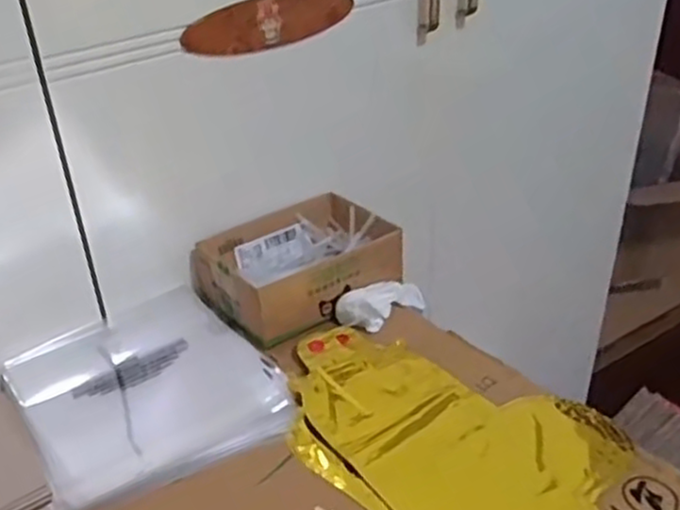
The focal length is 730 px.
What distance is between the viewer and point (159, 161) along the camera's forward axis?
0.718 meters

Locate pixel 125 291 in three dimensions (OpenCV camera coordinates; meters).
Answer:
(-0.225, 0.038, 0.742)

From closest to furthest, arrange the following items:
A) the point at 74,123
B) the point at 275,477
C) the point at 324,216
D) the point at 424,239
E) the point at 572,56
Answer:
the point at 275,477 < the point at 74,123 < the point at 324,216 < the point at 424,239 < the point at 572,56

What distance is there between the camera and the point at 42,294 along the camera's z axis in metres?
0.690

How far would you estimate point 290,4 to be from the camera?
730mm

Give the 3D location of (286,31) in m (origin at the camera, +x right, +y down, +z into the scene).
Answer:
(-0.056, -0.223, 0.724)

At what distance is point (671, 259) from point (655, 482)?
3.808 feet

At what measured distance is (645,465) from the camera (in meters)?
0.581

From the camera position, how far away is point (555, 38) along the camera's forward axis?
4.045ft

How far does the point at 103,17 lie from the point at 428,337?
1.376 ft

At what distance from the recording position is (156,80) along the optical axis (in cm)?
68.2

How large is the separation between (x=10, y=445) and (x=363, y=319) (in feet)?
1.217

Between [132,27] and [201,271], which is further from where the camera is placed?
[201,271]

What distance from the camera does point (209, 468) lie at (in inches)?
22.90

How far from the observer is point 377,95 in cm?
93.9

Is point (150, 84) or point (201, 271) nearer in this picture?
point (150, 84)

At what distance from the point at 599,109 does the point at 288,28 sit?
0.730 meters

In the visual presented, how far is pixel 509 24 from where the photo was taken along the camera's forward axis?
4.102 feet

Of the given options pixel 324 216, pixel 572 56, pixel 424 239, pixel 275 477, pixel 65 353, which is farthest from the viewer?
pixel 572 56

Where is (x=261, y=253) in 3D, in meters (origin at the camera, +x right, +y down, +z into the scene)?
(-0.090, -0.002, 0.807)

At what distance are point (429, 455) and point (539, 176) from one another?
35.37 inches

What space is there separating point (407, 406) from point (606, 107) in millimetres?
829

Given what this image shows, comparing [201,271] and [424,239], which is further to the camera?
[424,239]
